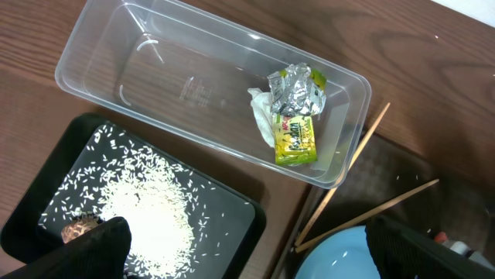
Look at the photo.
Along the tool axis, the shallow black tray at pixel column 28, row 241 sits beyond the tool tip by 153 millimetres.
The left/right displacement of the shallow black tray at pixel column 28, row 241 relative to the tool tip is 277 millimetres to the left.
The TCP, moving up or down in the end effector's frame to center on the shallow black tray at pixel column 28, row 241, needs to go 179 millimetres down.
